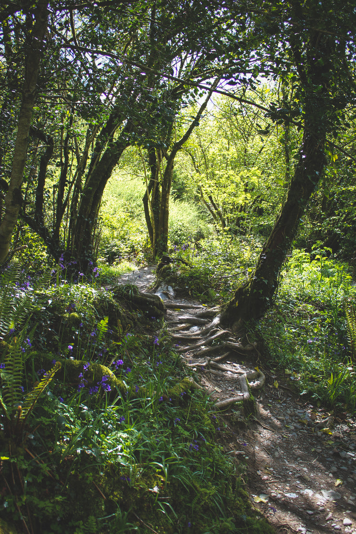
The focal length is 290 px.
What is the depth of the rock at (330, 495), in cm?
279.1
